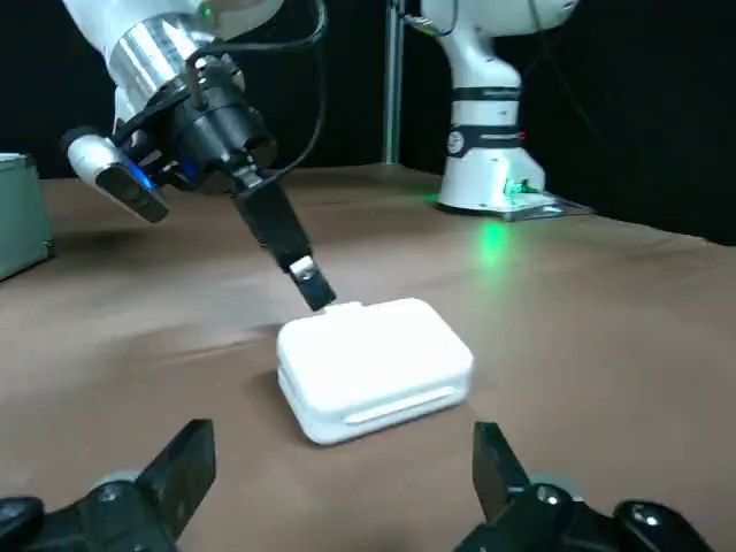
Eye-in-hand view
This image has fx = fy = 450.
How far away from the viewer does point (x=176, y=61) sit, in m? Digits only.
0.32
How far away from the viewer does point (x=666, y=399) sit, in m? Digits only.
0.29
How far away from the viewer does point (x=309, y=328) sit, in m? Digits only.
0.27
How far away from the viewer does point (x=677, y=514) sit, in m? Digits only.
0.09
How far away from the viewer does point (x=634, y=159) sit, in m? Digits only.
0.70
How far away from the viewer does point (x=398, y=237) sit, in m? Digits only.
0.64
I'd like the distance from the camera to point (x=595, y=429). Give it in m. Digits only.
0.26
